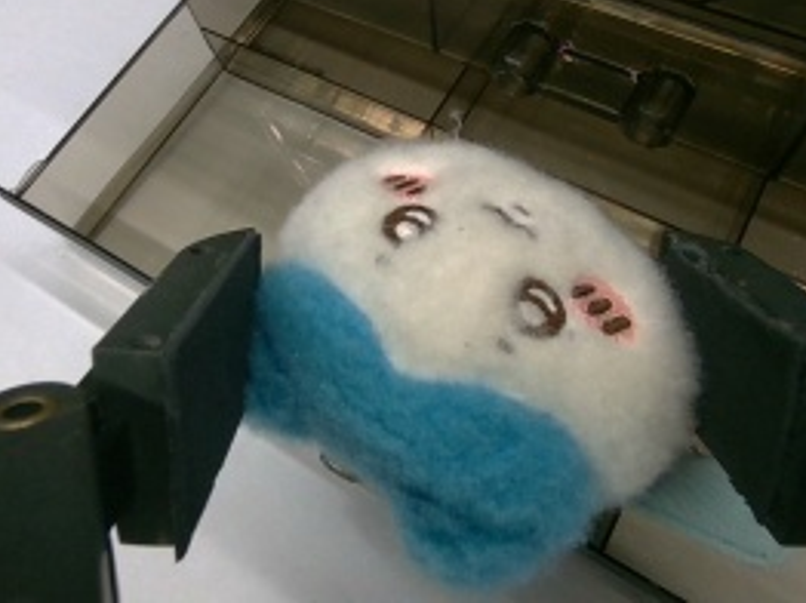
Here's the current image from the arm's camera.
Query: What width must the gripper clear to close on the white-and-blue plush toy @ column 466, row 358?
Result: Somewhere near 54 millimeters.
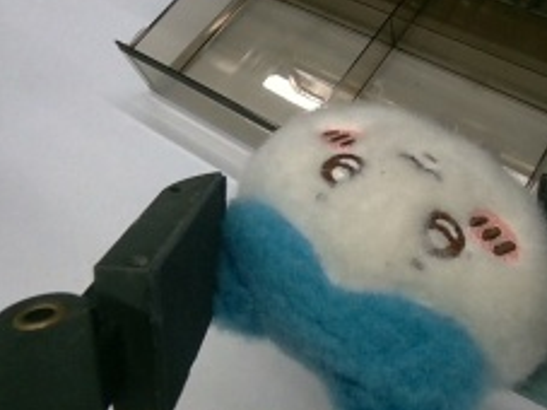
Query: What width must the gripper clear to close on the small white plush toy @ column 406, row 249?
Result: Somewhere near 53 millimeters.
